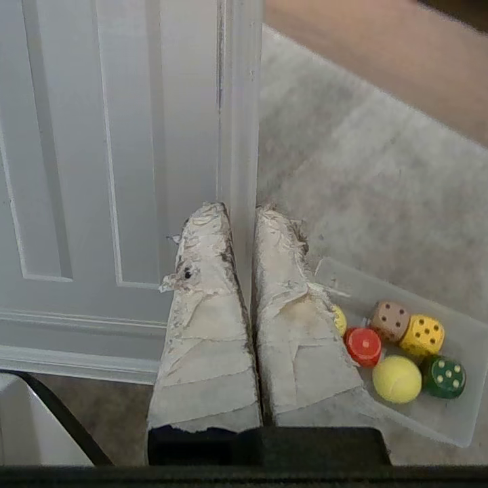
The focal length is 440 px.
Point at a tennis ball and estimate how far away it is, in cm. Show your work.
Location: (396, 379)
Opposite edges: (372, 379), (421, 379)
Apparent size = 421 - 372 = 49 px
True size ≈ 6.6 cm
Distance = focal length · true size / apparent size = 440 · 6.6 / 49 = 59.3 cm
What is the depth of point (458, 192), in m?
0.814
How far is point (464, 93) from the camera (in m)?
0.932
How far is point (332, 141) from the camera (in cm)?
87.9
